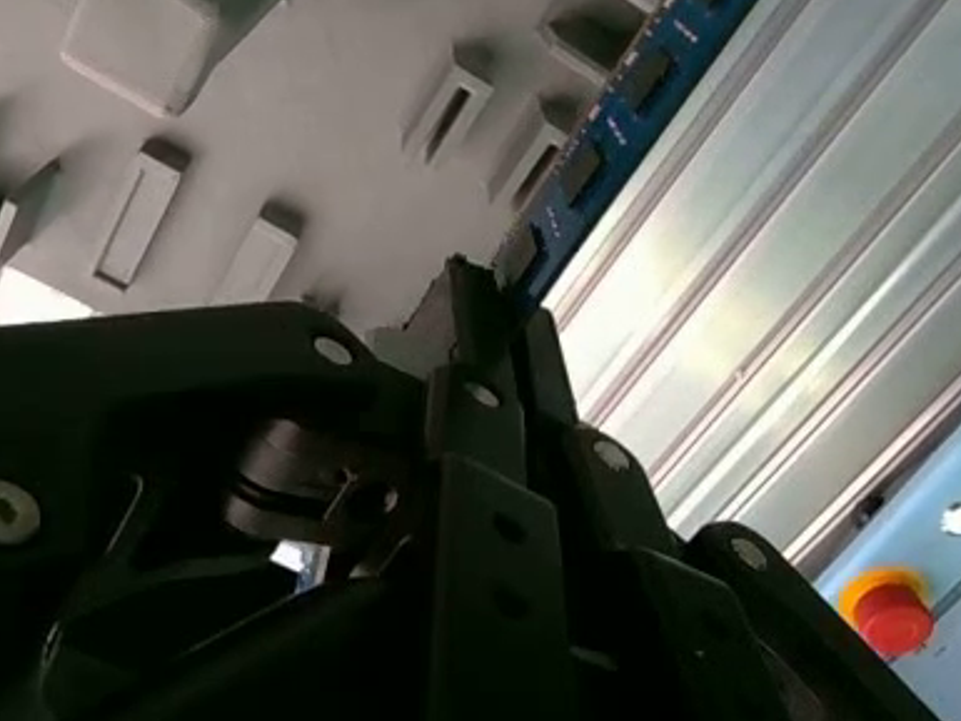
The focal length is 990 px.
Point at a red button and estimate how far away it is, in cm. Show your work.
Pixel: (894, 617)
Edges: (872, 589), (912, 649)
Size in the image = sqrt((912 - 872)**2 + (649 - 589)**2) = 72 px
True size ~ 2.9 cm
Depth = focal length * true size / size in the image = 990 * 2.9 / 72 = 39.9 cm
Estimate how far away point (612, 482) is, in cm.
12.5
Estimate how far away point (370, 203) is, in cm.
36.5
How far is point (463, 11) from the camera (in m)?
0.331
